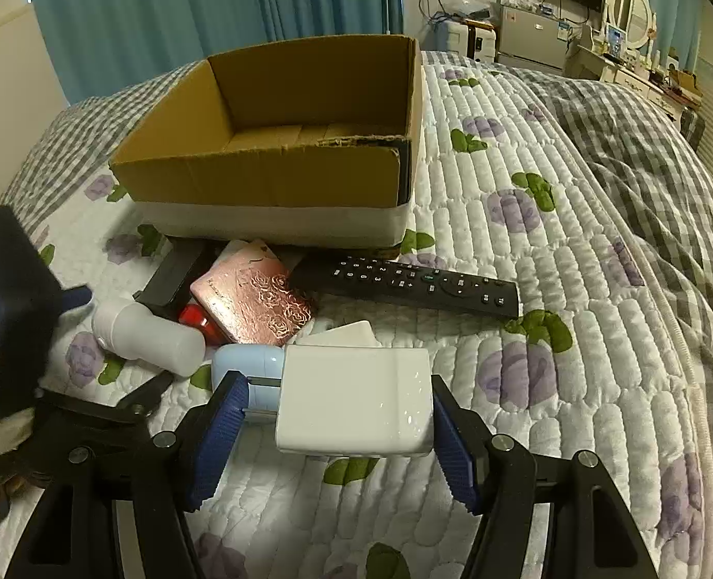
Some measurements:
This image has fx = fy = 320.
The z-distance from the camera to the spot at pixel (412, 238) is 9.9 inches.
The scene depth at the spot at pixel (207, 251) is 8.8 inches.
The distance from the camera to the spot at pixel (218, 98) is 11.3 inches.
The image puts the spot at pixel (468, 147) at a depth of 10.8 inches.
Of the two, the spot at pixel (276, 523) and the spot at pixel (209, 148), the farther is the spot at pixel (209, 148).
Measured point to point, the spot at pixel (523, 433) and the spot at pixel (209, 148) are 14.4 inches apart.
